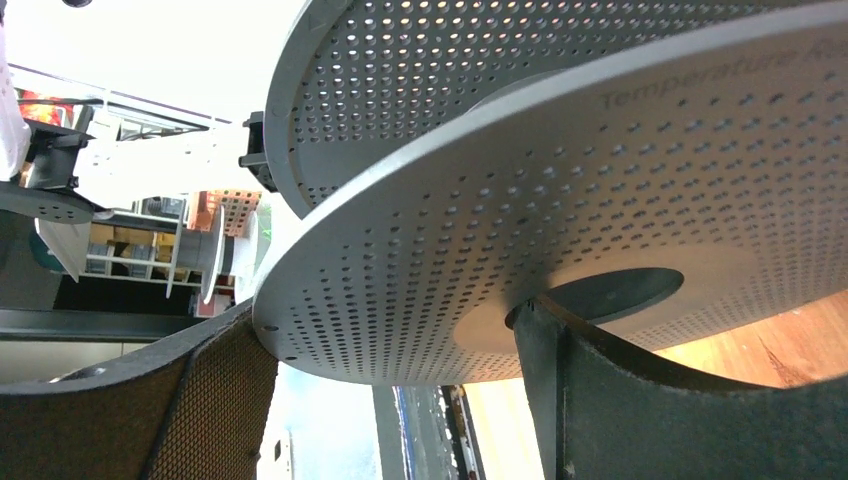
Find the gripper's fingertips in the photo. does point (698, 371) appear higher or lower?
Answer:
lower
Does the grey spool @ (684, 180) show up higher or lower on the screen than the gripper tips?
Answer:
higher
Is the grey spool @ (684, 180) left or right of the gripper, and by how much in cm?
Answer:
right by 5.3 cm
